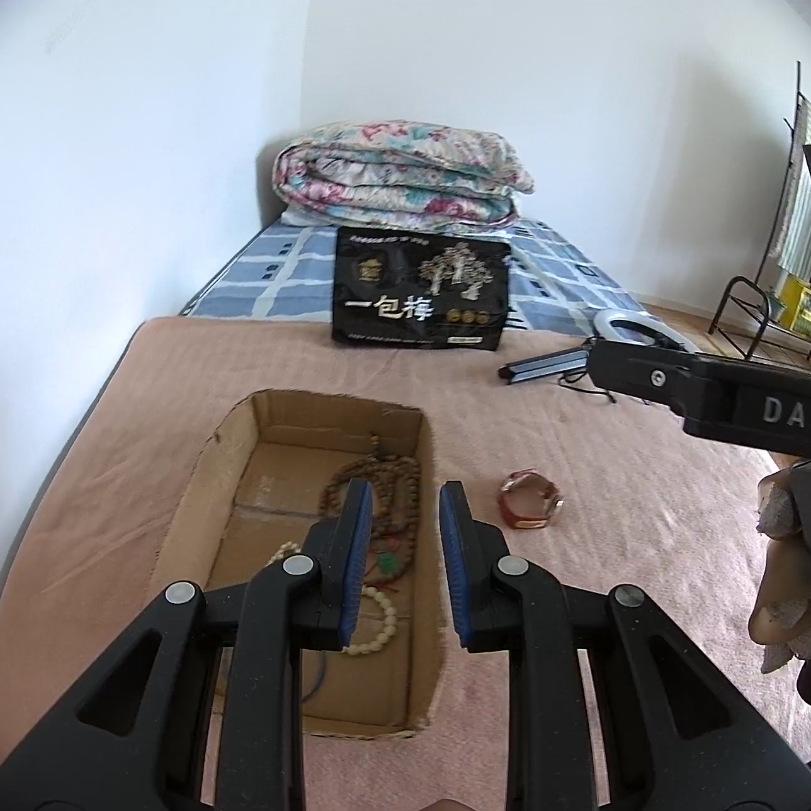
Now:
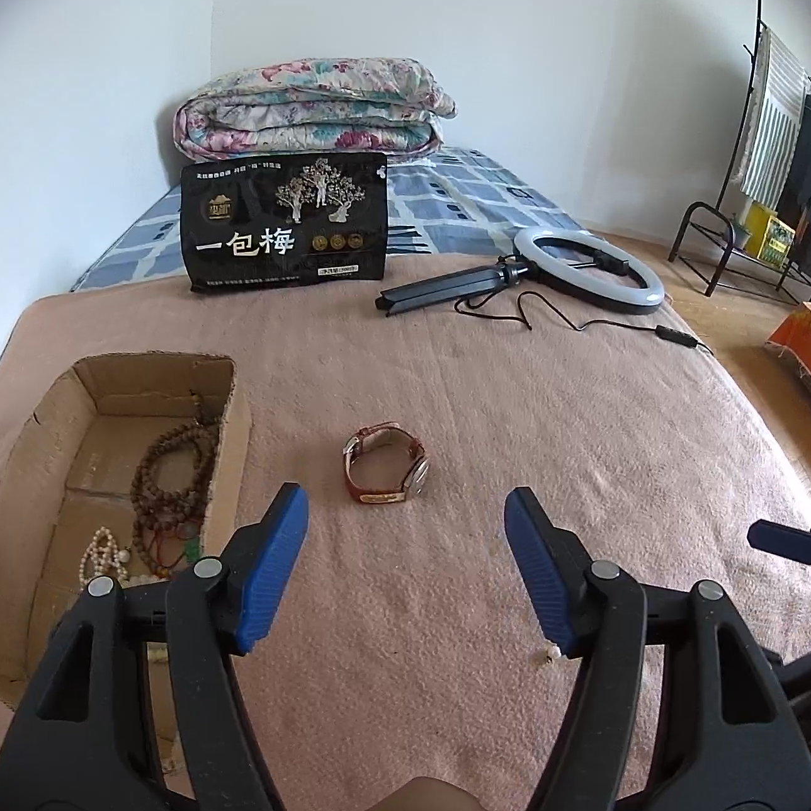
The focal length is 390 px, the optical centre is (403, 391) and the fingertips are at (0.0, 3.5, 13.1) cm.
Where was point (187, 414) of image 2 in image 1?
[360, 450]
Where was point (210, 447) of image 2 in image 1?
[392, 479]
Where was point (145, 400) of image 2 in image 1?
[319, 434]
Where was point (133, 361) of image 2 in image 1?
[322, 400]
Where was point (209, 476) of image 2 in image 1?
[403, 502]
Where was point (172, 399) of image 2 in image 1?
[348, 436]
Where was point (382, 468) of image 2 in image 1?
[525, 503]
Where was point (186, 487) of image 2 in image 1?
[378, 511]
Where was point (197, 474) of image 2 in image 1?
[386, 501]
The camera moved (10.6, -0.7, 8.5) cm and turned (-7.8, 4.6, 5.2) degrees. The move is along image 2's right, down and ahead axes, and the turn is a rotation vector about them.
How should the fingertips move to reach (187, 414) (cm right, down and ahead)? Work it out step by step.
In image 1: (360, 450)
Lens distortion: too large to triangulate
Estimated depth ≈ 27.8 cm
Right of the camera ≈ -17.4 cm
Down from the camera ≈ 1.8 cm
From the fingertips = (right, down, depth) − fingertips = (-17.4, 1.8, 27.8) − (0.0, 3.5, 13.1) = (-17.4, -1.7, 14.7) cm
Would closing now pinch that exact spot? no
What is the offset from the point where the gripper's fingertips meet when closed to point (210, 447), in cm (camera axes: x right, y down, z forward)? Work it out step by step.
In image 1: (392, 479)
Lens distortion: too large to triangulate
Estimated depth ≈ 25.5 cm
Right of the camera ≈ -13.9 cm
Down from the camera ≈ 4.0 cm
From the fingertips = (right, down, depth) − fingertips = (-13.9, 4.0, 25.5) − (0.0, 3.5, 13.1) = (-13.9, 0.5, 12.4) cm
Would closing now pinch that exact spot? no
